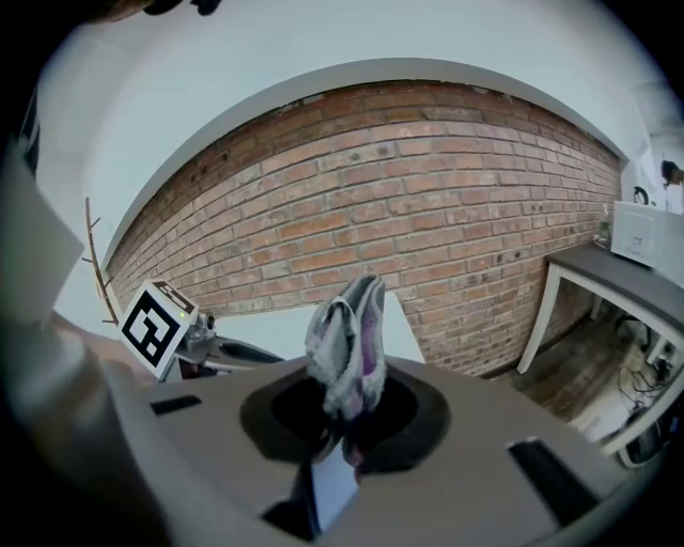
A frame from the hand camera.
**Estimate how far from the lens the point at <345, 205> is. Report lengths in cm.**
46.8

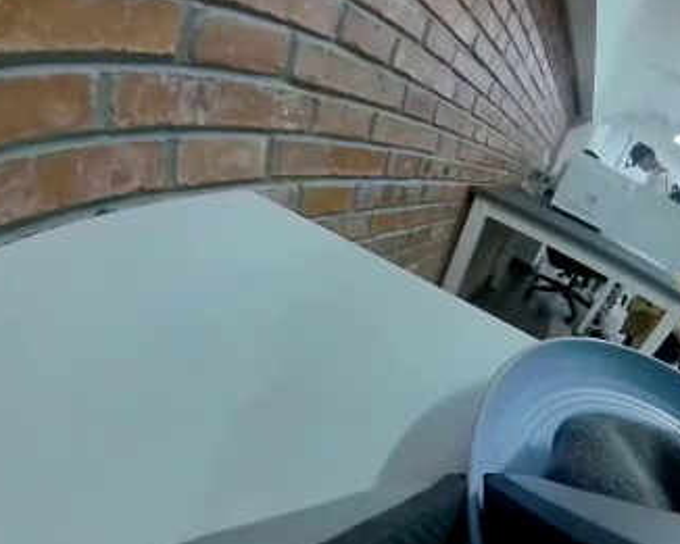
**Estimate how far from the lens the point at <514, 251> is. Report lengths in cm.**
225.3

